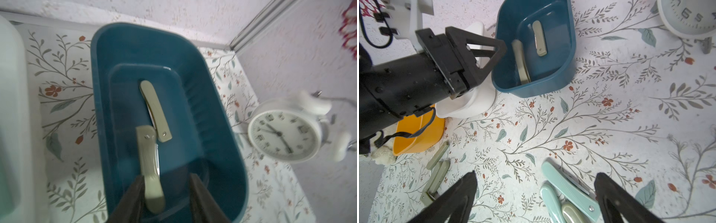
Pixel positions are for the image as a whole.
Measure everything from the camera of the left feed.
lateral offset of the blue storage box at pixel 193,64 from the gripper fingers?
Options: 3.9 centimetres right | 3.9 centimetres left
3.9 centimetres right
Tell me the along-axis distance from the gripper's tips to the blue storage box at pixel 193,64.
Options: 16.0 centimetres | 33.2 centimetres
16.0 centimetres
